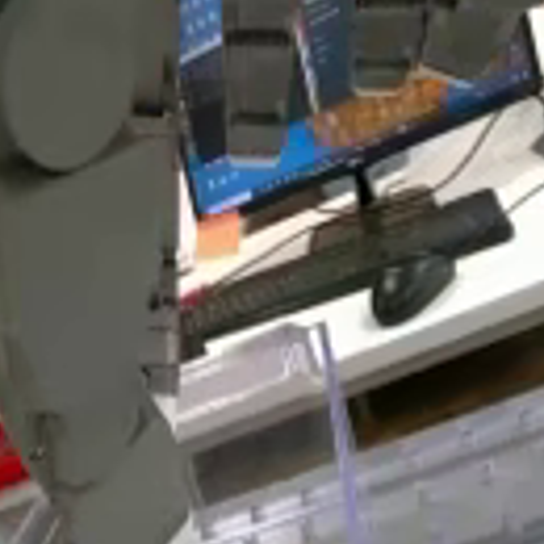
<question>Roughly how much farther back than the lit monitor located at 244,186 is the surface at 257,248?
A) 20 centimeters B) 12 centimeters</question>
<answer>A</answer>
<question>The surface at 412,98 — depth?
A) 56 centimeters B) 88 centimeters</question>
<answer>B</answer>
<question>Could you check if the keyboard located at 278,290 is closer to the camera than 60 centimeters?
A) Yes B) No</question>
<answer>B</answer>
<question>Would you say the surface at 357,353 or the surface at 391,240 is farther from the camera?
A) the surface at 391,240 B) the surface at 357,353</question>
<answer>A</answer>
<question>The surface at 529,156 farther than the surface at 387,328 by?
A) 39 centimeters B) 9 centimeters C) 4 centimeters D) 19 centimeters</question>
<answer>A</answer>
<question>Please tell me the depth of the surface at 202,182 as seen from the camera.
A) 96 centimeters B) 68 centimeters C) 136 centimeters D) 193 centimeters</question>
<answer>A</answer>
